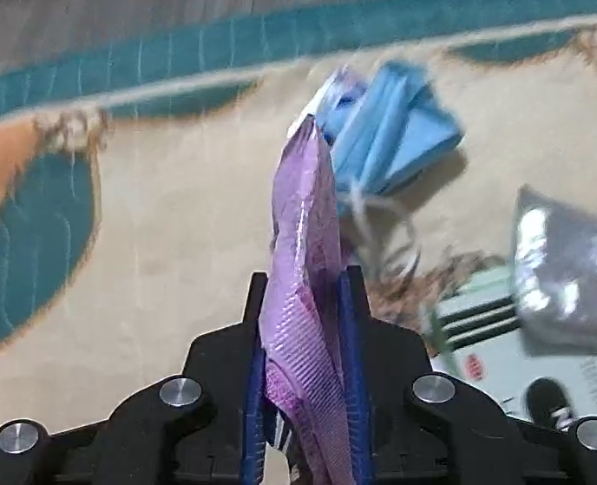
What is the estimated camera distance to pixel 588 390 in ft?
0.600

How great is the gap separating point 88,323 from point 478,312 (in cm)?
17.0

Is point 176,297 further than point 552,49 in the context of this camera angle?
No

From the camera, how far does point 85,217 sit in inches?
10.10

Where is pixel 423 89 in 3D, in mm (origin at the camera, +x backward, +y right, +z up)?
(-238, 59, 70)

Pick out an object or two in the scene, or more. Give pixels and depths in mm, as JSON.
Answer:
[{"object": "silver foil pack", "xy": [587, 287], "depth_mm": 192}, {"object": "purple wrapper", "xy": [304, 269], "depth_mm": 94}]

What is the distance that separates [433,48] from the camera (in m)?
0.279

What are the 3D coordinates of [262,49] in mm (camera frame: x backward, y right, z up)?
(-286, -21, 108)

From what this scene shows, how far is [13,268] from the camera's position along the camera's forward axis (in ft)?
0.808

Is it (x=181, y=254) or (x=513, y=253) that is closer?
(x=513, y=253)

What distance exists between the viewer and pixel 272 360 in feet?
0.297

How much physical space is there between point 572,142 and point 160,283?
0.219m

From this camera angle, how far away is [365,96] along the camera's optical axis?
0.232 m

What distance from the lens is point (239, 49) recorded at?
0.941 feet

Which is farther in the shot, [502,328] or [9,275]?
[9,275]

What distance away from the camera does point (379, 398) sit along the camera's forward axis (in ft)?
0.259

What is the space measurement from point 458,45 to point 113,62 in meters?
0.202

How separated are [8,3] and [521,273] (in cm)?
82.9
